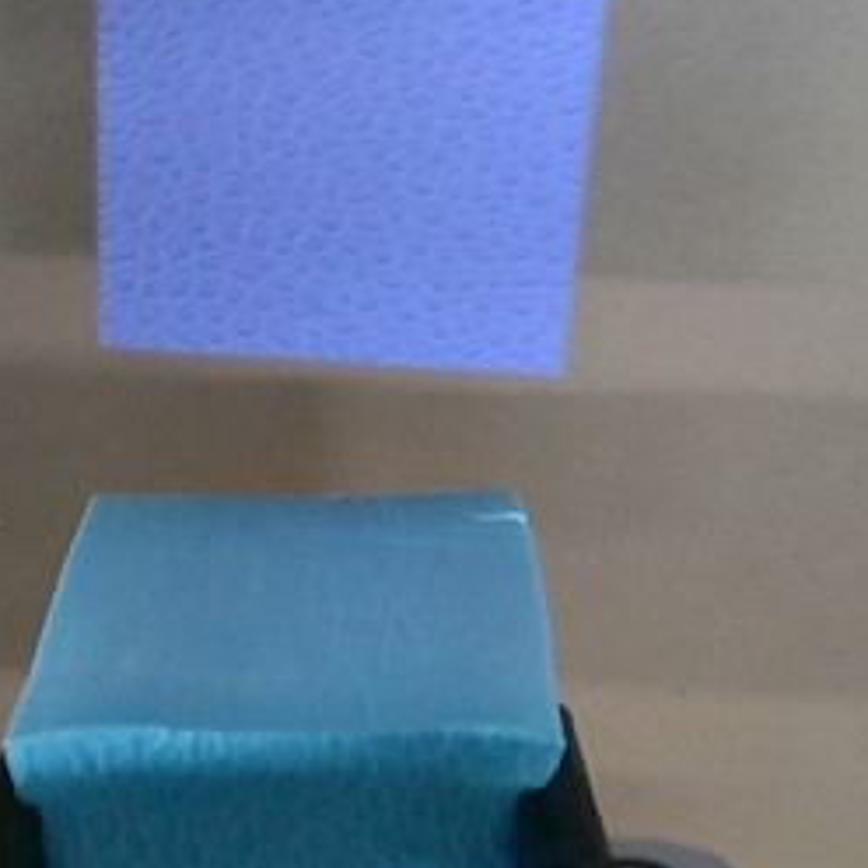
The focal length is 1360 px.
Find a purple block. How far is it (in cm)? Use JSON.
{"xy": [358, 113], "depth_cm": 16.1}
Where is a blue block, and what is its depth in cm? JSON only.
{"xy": [285, 775], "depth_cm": 13.5}
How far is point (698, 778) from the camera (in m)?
0.269
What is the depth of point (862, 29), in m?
0.216
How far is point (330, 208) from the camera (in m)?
0.165
